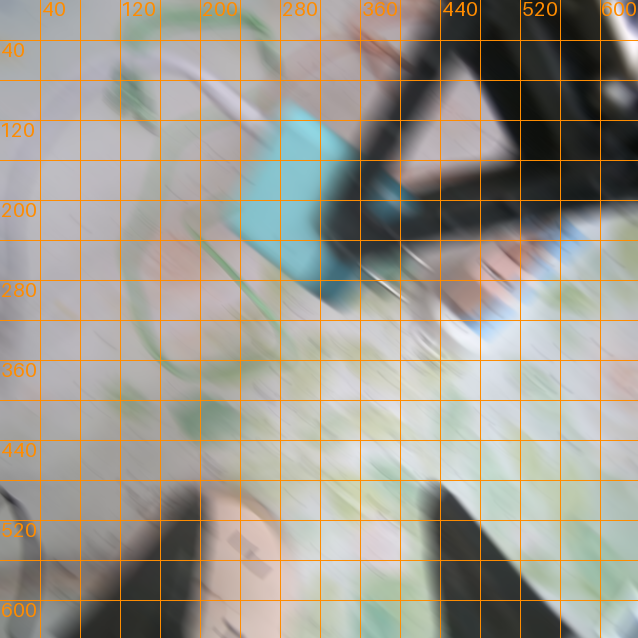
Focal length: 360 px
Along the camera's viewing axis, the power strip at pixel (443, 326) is 0.25 m out.
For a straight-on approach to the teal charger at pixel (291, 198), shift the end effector 0.01 m to the left and 0.07 m up.
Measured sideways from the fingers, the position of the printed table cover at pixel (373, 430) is 0.04 m to the right.
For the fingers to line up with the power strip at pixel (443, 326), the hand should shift 0.09 m to the right.
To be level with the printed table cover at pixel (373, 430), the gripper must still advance 0.13 m.
